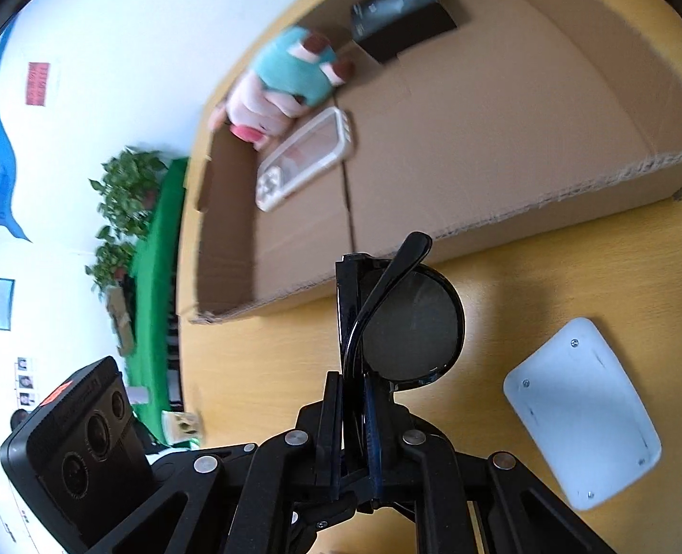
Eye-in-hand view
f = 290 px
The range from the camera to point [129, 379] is 143.1 centimeters.
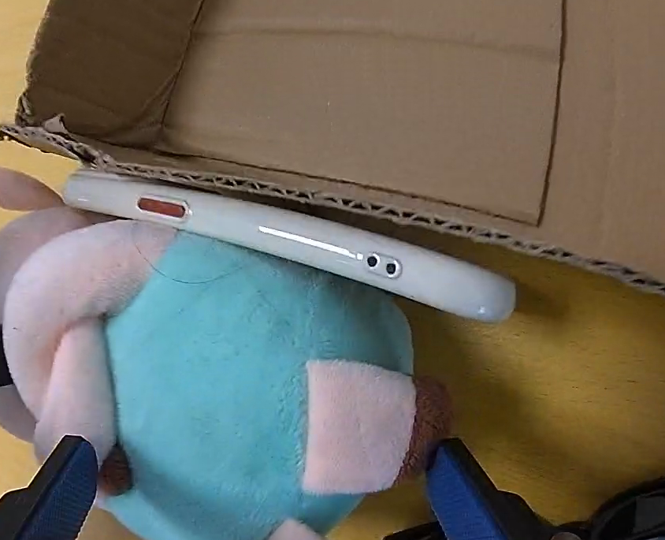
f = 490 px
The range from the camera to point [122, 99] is 19.6 centimeters.
